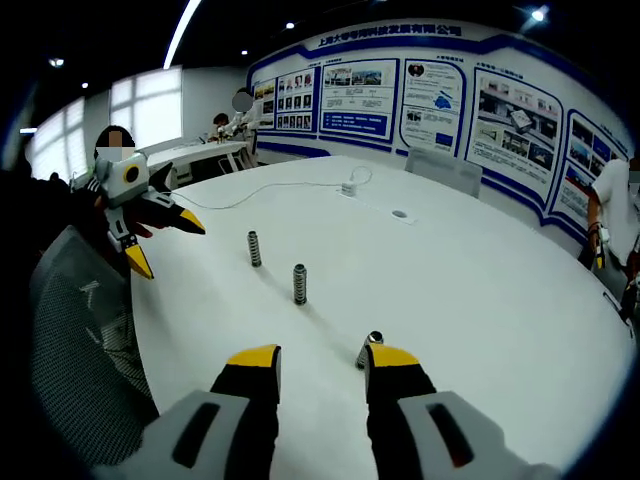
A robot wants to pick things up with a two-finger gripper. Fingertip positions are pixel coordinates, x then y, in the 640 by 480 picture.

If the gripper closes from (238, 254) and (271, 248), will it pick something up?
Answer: Yes

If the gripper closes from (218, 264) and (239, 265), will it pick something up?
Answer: No

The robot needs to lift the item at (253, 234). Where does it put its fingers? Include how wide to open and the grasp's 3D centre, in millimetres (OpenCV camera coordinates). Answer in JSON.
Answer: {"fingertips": [[241, 256], [267, 244]], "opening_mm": 47, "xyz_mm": [-107, 6, 311]}

